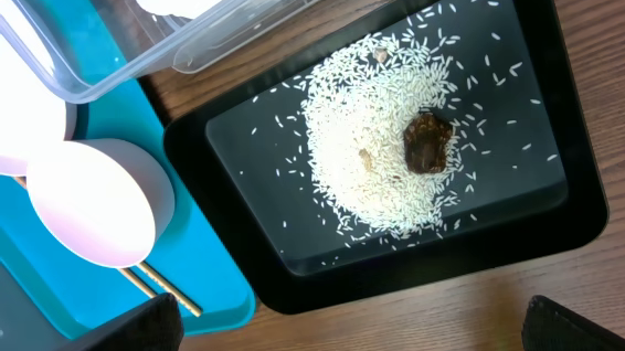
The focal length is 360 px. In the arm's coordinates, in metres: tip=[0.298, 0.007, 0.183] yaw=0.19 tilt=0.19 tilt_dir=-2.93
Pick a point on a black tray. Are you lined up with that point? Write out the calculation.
Black tray: at (536, 204)
Where the gripper would land: (400, 126)
Gap right in the image ≈ 0.104 m
Gap up in the image ≈ -0.055 m
Image right, in the arm's axes = (cos(yaw), sin(yaw)) = (cos(0.19), sin(0.19)) = (0.982, 0.189)
Image up, in the arm's axes = (-sin(yaw), cos(yaw)) = (-0.189, 0.982)
Move = gap right * image right + gap up * image up = 0.104 * (0.982, 0.189) + (-0.055) * (-0.189, 0.982) = (0.113, -0.034) m
Target = tip + move = (0.298, 0.007) + (0.113, -0.034) = (0.411, -0.027) m
Distance to move = sqrt(0.113^2 + (-0.034)^2) = 0.118 m
Lined up (within 0.02 m)? 0.118 >= 0.02, so no
